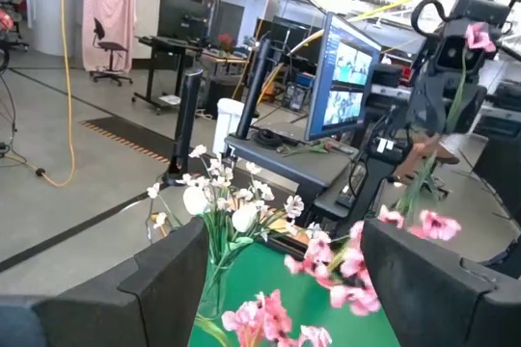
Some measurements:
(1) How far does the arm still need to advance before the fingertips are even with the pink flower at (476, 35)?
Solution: 26.2 cm
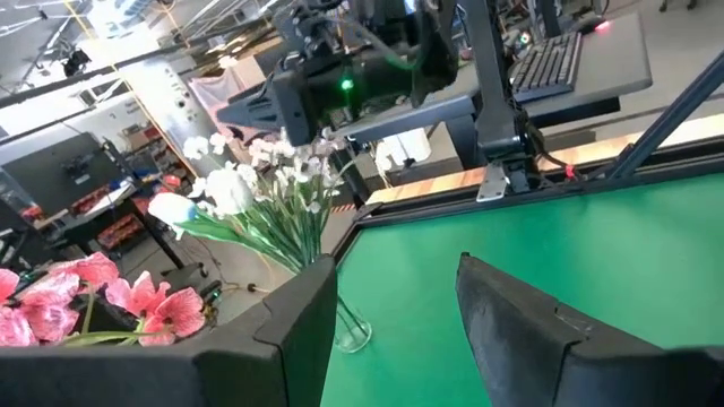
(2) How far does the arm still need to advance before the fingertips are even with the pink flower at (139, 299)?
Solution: 6.3 cm
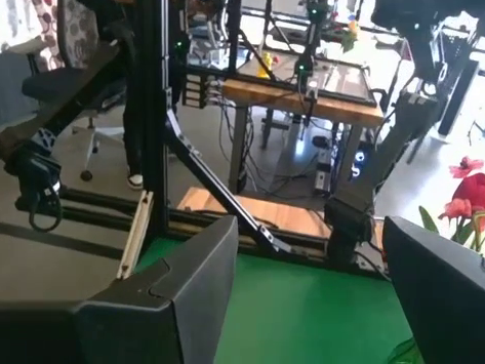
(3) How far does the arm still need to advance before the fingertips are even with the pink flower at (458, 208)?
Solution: 16.4 cm
